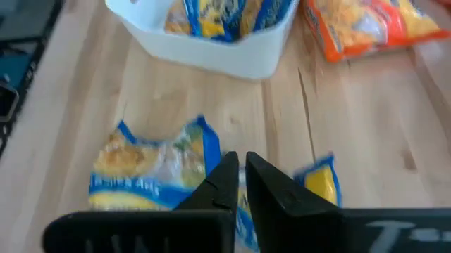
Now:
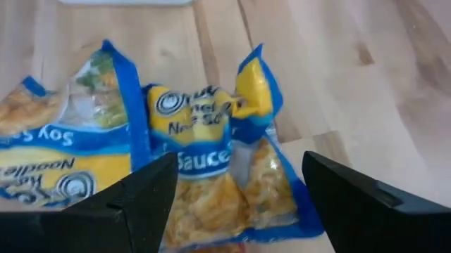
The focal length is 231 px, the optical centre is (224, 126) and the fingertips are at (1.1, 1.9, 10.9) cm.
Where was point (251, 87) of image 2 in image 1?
[322, 189]
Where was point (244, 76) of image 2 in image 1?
[315, 177]
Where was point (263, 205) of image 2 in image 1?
out of view
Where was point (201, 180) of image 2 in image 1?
out of view
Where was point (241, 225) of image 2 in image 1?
out of view
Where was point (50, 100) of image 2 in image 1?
[142, 149]
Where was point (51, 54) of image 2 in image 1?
[135, 97]
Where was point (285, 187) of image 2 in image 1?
out of view
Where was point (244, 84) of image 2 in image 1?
[316, 185]
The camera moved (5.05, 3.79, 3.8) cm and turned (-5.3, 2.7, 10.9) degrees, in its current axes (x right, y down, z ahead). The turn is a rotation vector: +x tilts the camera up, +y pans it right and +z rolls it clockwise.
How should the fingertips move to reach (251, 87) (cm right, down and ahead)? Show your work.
Match in image 1: (322, 189)
Lens distortion: small
Without the rotation = (322, 189) rotated by (5.3, -2.7, -10.9) degrees = (316, 148)
Parallax in x = 316 - 251 = 65 px
Pixels from centre = 316 - 224 = 92 px
Depth = (focal length * move right - pixels from centre * move ahead) / parallax = (231 * 5.05 - 92 * 3.8) / 65 = (1166.55 - 349.6) / 65 = 816.95 / 65 = 12.6 cm
Right of the camera = (x - centre x) * depth / focal length = (251 - 224) * 12.6 / 231 = 1.5 cm
Down from the camera = (y - centre y) * depth / focal length = (87 - 126) * 12.6 / 231 = -2.1 cm
Offset = (right, down, depth) - fingertips = (1.5, -2.1, 12.6) - (1.1, 1.9, 10.9) = (0.4, -4.0, 1.7) cm
Between the fingers? no
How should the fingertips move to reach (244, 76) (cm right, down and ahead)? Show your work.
Match in image 1: (315, 177)
Lens distortion: small
Without the rotation = (315, 177) rotated by (5.3, -2.7, -10.9) degrees = (307, 138)
Parallax in x = 307 - 244 = 63 px
Pixels from centre = 307 - 224 = 83 px
Depth = (focal length * move right - pixels from centre * move ahead) / parallax = (231 * 5.05 - 83 * 3.8) / 63 = (1166.55 - 315.4) / 63 = 851.15 / 63 = 13.5 cm
Right of the camera = (x - centre x) * depth / focal length = (244 - 224) * 13.5 / 231 = 1.2 cm
Down from the camera = (y - centre y) * depth / focal length = (76 - 126) * 13.5 / 231 = -2.9 cm
Offset = (right, down, depth) - fingertips = (1.2, -2.9, 13.5) - (1.1, 1.9, 10.9) = (0.1, -4.8, 2.6) cm
Between the fingers? no
